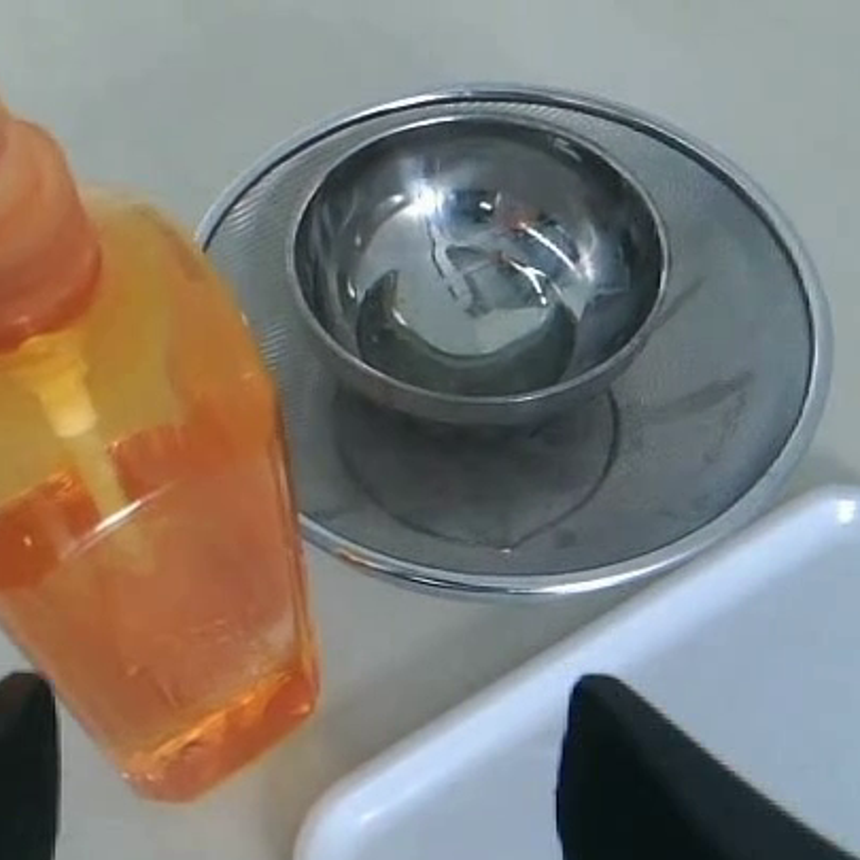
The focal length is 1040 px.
the bowl at (480, 255) span across - 13.5 centimeters.
point-to-point distance the white tray at (829, 652)–the bowl at (480, 255) - 19.1 centimeters.
depth of the white tray - 36.1 centimeters.
